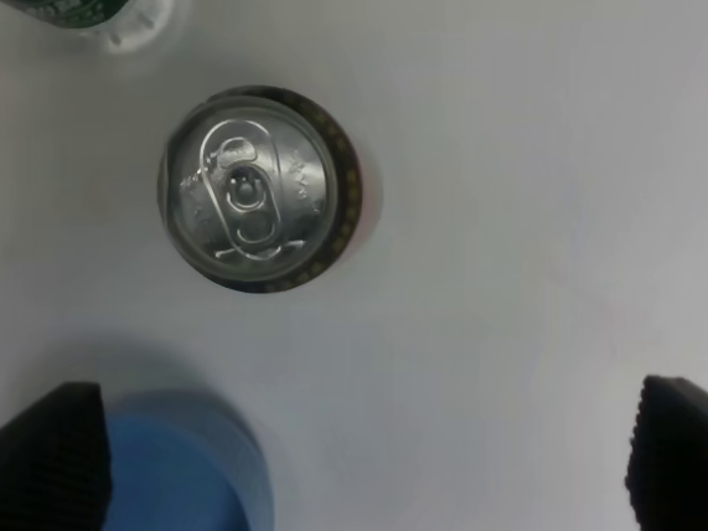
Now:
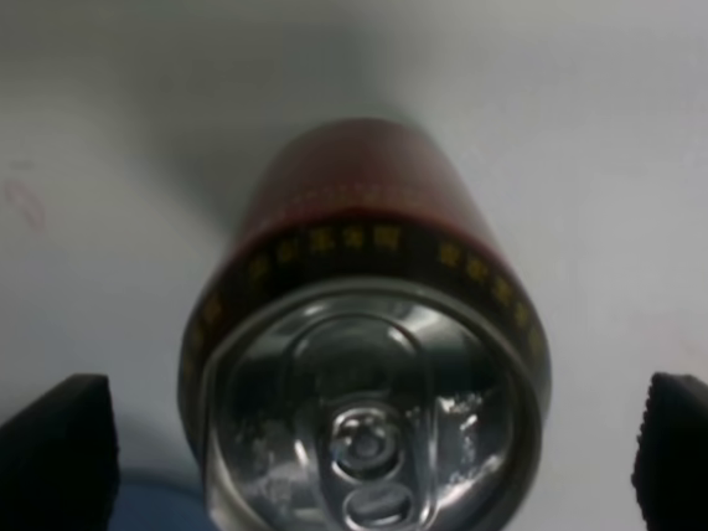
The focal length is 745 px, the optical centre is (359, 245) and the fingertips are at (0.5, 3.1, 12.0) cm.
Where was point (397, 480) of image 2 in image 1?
[263, 209]
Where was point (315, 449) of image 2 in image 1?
[218, 192]
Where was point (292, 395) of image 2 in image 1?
[207, 164]
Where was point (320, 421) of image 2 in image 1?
[220, 177]
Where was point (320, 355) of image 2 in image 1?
[220, 142]
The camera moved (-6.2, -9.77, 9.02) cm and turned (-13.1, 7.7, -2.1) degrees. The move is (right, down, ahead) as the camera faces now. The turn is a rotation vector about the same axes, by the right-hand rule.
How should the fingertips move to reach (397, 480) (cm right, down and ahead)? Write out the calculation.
Same point in image 1: (263, 209)
Lens distortion: small
Without the rotation = (263, 209) rotated by (13.1, -7.7, 2.1) degrees = (157, 24)
Disparity in y = 24 - 480 = -456 px
Pixels from centre = 24 - 245 = -221 px
Depth = (focal length * move down - pixels from centre * move ahead) / disparity = (745 * (-9.77) - (-221) * 9.02) / (-456) = (-7278.65 - (-1993.42)) / (-456) = -5285.23 / (-456) = 11.6 cm
Right of the camera = (x - centre x) * depth / focal length = (397 - 359) * 11.6 / 745 = 0.6 cm
Down from the camera = (y - centre y) * depth / focal length = (480 - 245) * 11.6 / 745 = 3.7 cm
Offset = (right, down, depth) - fingertips = (0.6, 3.7, 11.6) - (0.5, 3.1, 12.0) = (0.1, 0.6, -0.4) cm
Between the fingers? yes
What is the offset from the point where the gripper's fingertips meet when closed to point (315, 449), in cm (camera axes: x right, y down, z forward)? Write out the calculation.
Same point in image 1: (218, 192)
Lens distortion: small
Without the rotation = (218, 192) rotated by (13.1, -7.7, 2.1) degrees = (107, 2)
Disparity in y = 2 - 449 = -447 px
Pixels from centre = 2 - 245 = -243 px
Depth = (focal length * move down - pixels from centre * move ahead) / disparity = (745 * (-9.77) - (-243) * 9.02) / (-447) = (-7278.65 - (-2191.86)) / (-447) = -5086.79 / (-447) = 11.4 cm
Right of the camera = (x - centre x) * depth / focal length = (315 - 359) * 11.4 / 745 = -0.7 cm
Down from the camera = (y - centre y) * depth / focal length = (449 - 245) * 11.4 / 745 = 3.1 cm
Offset = (right, down, depth) - fingertips = (-0.7, 3.1, 11.4) - (0.5, 3.1, 12.0) = (-1.2, 0.0, -0.6) cm
Between the fingers? yes
